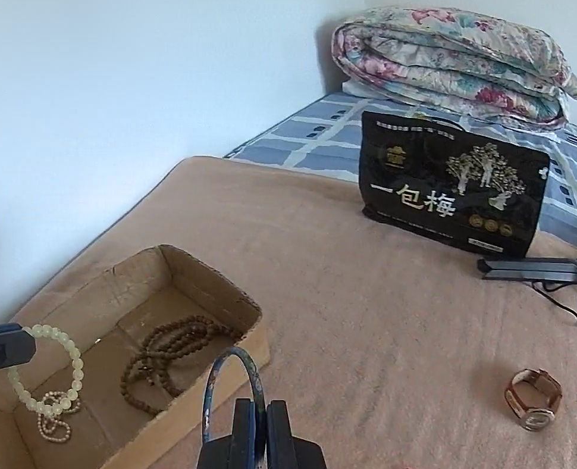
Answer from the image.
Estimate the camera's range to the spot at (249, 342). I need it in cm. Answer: About 27.3 cm.
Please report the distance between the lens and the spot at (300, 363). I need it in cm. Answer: 31.7 cm.
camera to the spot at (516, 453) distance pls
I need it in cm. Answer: The depth is 22.3 cm.
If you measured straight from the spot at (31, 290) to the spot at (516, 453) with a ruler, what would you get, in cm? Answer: Approximately 61.3 cm.
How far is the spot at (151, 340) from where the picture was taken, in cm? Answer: 33.6 cm.
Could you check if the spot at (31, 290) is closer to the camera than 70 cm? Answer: Yes
